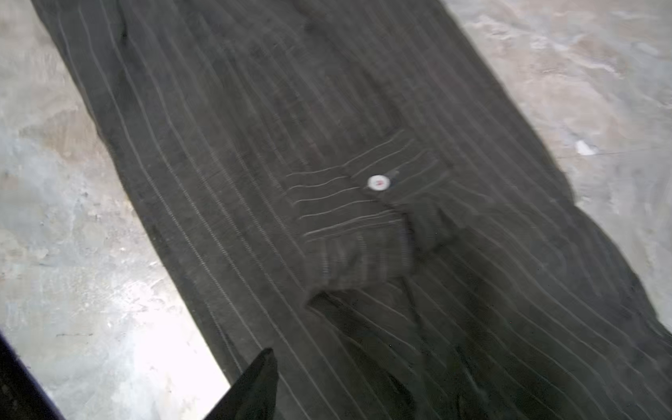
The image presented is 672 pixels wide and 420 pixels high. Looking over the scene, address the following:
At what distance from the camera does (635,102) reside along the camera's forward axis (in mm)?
257

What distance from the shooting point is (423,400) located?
0.162 meters

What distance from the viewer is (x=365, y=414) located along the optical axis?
0.519 feet

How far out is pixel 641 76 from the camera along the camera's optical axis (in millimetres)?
266

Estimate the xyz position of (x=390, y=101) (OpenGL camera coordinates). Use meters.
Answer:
(0.043, 0.079, -0.206)

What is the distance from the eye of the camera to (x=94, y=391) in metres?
0.151

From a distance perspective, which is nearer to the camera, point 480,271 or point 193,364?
point 193,364

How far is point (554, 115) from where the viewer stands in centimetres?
23.6

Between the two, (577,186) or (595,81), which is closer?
(577,186)

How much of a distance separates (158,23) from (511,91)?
283 mm

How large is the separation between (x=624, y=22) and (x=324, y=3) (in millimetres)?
351

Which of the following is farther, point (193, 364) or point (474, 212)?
point (474, 212)

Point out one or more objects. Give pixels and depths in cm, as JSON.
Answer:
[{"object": "buttoned cuff", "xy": [352, 209], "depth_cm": 18.3}]

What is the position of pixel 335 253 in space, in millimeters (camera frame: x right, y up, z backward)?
(1, -26, -175)

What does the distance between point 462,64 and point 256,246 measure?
22.1 cm

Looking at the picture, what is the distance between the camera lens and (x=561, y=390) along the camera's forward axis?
15.5 cm

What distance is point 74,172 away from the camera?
16.9 cm

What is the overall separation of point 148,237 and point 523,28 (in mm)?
358
